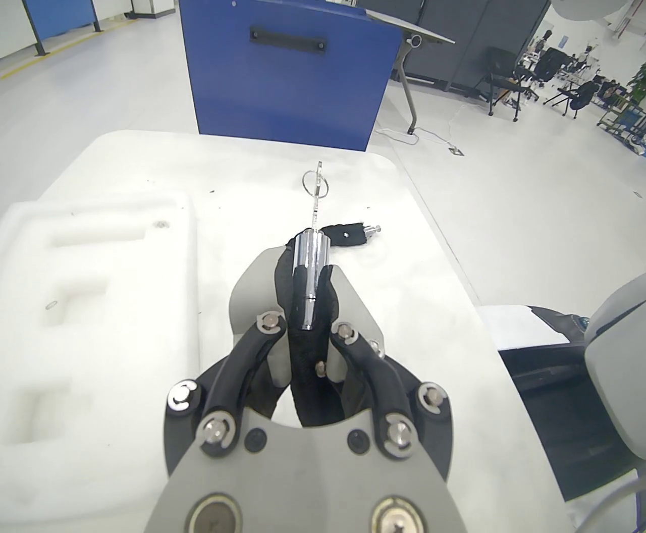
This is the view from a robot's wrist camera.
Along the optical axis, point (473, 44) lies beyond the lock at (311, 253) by 2867 millimeters.
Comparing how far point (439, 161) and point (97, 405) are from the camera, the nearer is point (97, 405).
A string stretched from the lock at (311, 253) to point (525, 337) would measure 745 millimeters.
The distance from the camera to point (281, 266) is 117 millimeters.
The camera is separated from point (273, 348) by 87 millimeters.
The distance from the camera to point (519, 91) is 3253 millimeters.
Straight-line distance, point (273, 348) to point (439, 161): 2415 millimeters.
